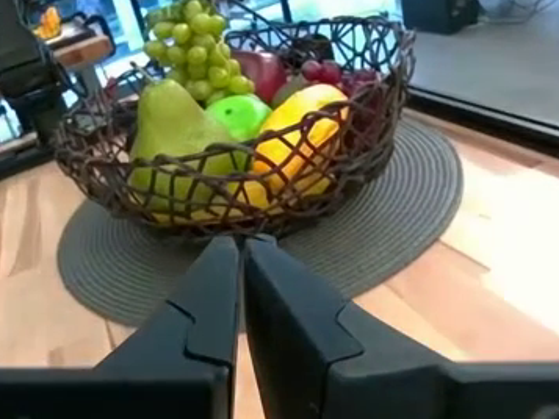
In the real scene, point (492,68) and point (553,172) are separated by 2698 millimetres, point to point.
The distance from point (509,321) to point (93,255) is 322 millimetres.
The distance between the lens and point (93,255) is 440 millimetres.
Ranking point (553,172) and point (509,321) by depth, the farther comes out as point (553,172).
